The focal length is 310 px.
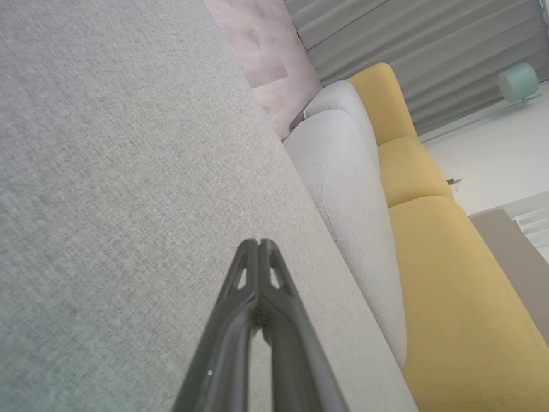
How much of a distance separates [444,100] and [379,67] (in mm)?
1163

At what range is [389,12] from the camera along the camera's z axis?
3120 mm

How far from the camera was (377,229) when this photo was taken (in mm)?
892

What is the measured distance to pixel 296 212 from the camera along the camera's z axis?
32.6cm

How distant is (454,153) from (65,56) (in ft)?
10.09

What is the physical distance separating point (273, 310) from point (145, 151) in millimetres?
127

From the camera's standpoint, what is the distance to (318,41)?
132.01 inches

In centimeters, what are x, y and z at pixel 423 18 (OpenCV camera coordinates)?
(143.0, -179.6, 308.8)

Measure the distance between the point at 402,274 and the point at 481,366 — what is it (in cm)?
44.8

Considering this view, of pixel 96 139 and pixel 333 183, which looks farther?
pixel 333 183

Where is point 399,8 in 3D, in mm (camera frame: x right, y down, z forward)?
(1196, -1897, 3092)

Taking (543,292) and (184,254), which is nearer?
(184,254)

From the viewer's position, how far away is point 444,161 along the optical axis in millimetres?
2680

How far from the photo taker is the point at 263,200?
264 mm

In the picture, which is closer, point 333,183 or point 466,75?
point 333,183

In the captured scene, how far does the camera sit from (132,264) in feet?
0.44

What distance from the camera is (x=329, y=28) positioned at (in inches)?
129.35

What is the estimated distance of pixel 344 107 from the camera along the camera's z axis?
1666 millimetres

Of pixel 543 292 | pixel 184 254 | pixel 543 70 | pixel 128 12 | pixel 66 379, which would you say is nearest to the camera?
pixel 66 379

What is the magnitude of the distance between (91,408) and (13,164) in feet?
0.31

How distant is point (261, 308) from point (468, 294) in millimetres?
1119

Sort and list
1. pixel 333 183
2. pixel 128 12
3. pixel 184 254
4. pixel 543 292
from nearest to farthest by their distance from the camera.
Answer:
pixel 184 254 → pixel 128 12 → pixel 333 183 → pixel 543 292

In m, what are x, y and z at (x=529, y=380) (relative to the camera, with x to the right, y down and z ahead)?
(0.592, 0.403, 0.697)
